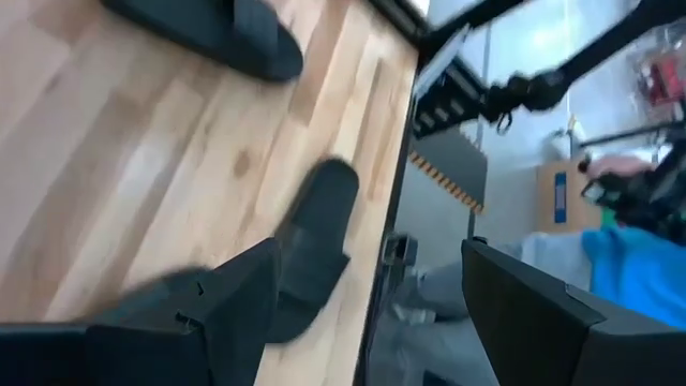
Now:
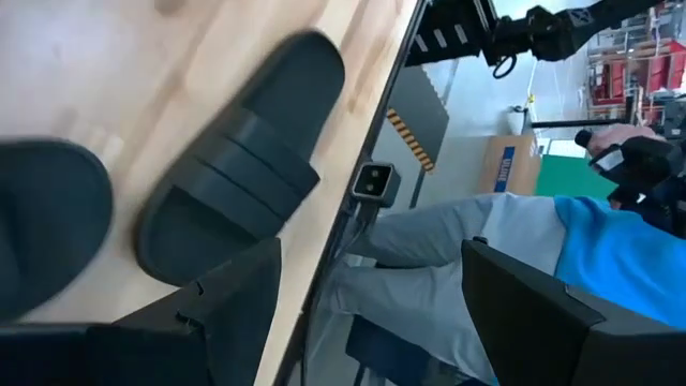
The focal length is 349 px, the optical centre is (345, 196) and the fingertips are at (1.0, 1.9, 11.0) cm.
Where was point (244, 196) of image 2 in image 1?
[303, 281]
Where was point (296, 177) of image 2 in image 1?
[332, 262]
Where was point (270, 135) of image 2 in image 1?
[312, 239]
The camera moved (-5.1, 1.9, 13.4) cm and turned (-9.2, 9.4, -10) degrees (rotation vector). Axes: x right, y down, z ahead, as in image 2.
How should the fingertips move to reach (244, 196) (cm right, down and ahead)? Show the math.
Same point in image 1: (303, 281)
Lens distortion: small, but there's too little parallax to triangulate reliably
Estimated depth ≈ 25.7 cm
Right of the camera = (x − centre x) × depth / focal length = (244 − 345) × 25.7 / 349 = -7.4 cm
Down from the camera = (y − centre y) × depth / focal length = (196 − 196) × 25.7 / 349 = 0.0 cm
Offset = (right, down, depth) − fingertips = (-7.4, 0.0, 25.7) − (1.0, 1.9, 11.0) = (-8.4, -1.9, 14.7) cm
Is that point where the fingertips would close? no
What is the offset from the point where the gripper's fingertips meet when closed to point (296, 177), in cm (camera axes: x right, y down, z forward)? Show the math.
Same point in image 1: (332, 262)
Lens distortion: small
Corrected for the turn = (332, 262) rotated by (9.2, -9.4, 10) degrees = (268, 198)
Shift in x = 268 − 296 = -28 px
Pixels from centre = 268 − 345 = -77 px
Depth = (focal length × move right − pixels from centre × move ahead) / shift = (349 × (-5.1) − (-77) × 13.4) / (-28) = (-1779.9 − (-1031.8)) / (-28) = -748.1 / (-28) = 26.7 cm
Right of the camera = (x − centre x) × depth / focal length = (296 − 345) × 26.7 / 349 = -3.7 cm
Down from the camera = (y − centre y) × depth / focal length = (177 − 196) × 26.7 / 349 = -1.5 cm
Offset = (right, down, depth) − fingertips = (-3.7, -1.5, 26.7) − (1.0, 1.9, 11.0) = (-4.7, -3.4, 15.7) cm
Is that point where the fingertips would close? no
